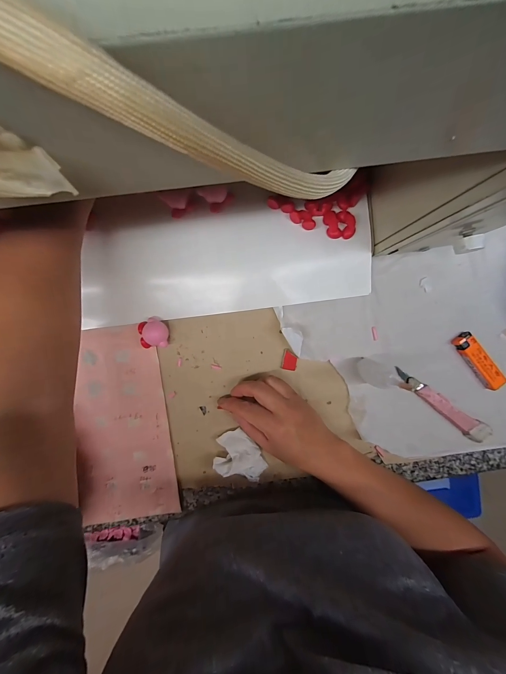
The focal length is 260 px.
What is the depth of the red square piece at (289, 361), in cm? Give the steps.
Edge pixels: (290, 350), (286, 370)
Real size ≈ 2.6 cm
Apparent size = √((290 - 286)² + (370 - 350)²) = 20 px
Depth = focal length × real size / apparent size = 260 × 2.6 / 20 = 33.8 cm
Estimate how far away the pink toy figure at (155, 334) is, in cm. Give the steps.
Edge pixels: (138, 331), (169, 331)
Real size ≈ 3.8 cm
Apparent size = 169 - 138 = 31 px
Depth = focal length × real size / apparent size = 260 × 3.8 / 31 = 31.9 cm
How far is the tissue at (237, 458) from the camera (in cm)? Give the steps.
Edge pixels: (212, 464), (267, 464)
Real size ≈ 7.0 cm
Apparent size = 267 - 212 = 55 px
Depth = focal length × real size / apparent size = 260 × 7.0 / 55 = 33.1 cm
